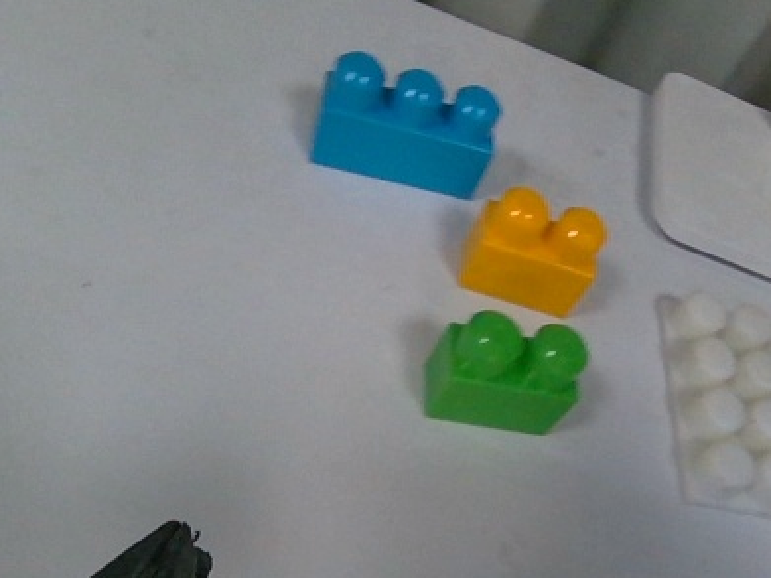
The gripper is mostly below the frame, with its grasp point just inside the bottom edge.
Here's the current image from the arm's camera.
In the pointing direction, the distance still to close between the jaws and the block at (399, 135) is 35.3 cm.
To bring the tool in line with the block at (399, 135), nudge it left.
